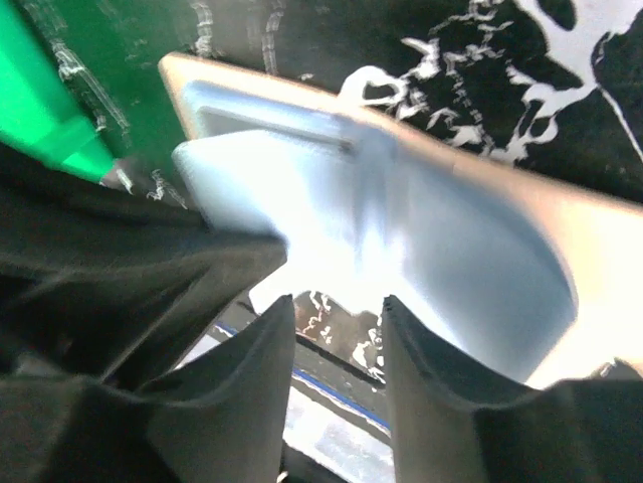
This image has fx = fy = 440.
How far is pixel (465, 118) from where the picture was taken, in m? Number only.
0.102

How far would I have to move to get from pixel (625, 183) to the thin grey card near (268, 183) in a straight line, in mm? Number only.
102

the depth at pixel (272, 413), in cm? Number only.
10.2

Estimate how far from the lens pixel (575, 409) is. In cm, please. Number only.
3.2

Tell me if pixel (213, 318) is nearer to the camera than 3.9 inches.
no

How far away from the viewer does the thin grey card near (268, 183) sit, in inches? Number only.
5.8

